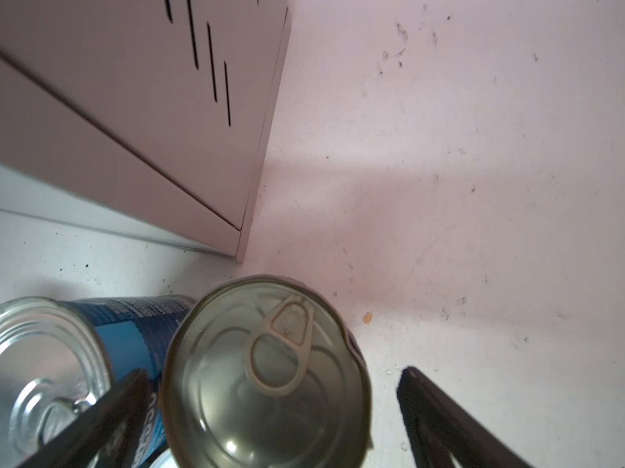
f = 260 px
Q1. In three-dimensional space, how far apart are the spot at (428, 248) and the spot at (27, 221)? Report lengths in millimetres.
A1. About 358 millimetres.

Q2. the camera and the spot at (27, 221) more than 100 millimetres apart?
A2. Yes.

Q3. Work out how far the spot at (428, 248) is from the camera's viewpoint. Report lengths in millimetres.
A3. Around 205 millimetres.

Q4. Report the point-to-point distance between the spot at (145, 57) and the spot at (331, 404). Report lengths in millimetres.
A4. Approximately 120 millimetres.

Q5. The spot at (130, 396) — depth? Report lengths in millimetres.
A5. It's roughly 74 millimetres from the lens.

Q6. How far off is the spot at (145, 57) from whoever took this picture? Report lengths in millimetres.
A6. About 74 millimetres.

